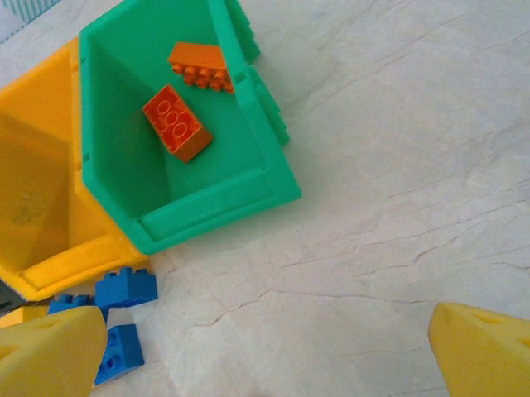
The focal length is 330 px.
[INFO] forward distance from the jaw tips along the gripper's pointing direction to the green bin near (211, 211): 11.4 centimetres.
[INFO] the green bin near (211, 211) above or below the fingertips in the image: Above.
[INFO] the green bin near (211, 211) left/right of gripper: Left.
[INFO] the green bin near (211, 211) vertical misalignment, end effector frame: 2.5 centimetres down.
